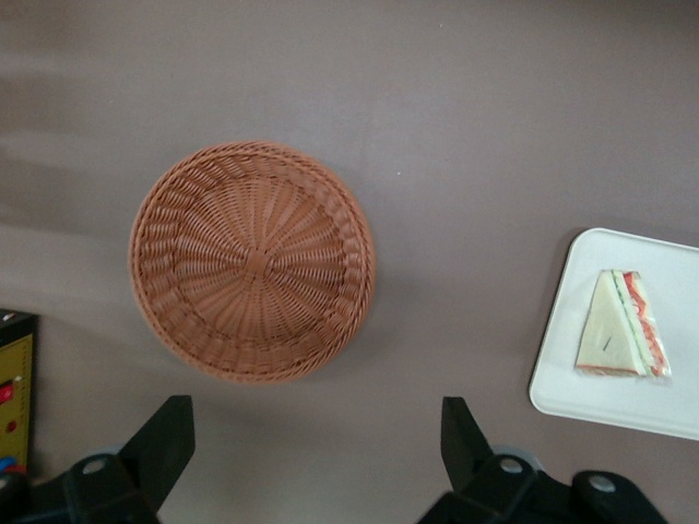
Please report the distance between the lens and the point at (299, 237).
Roughly 54.0 cm from the viewpoint.
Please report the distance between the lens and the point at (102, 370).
Roughly 58.3 cm from the viewpoint.
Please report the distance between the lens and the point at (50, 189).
Roughly 53.9 cm from the viewpoint.
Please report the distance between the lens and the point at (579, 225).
Roughly 55.5 cm from the viewpoint.
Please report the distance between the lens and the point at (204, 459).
Roughly 60.9 cm from the viewpoint.
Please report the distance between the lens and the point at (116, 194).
Roughly 54.1 cm from the viewpoint.
